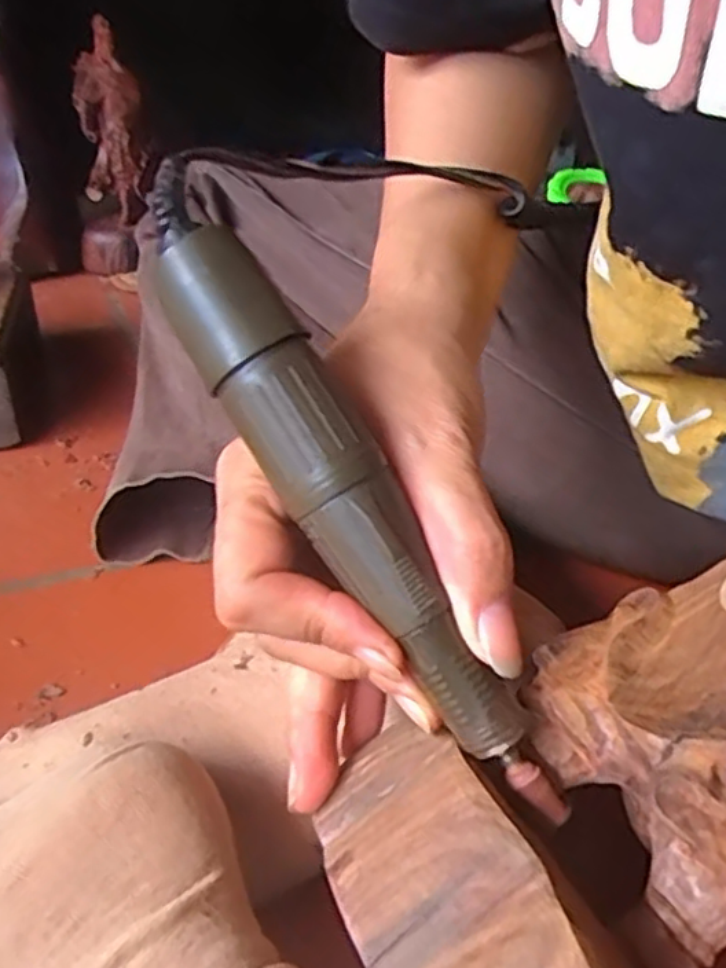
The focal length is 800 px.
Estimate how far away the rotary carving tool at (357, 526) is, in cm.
19.3
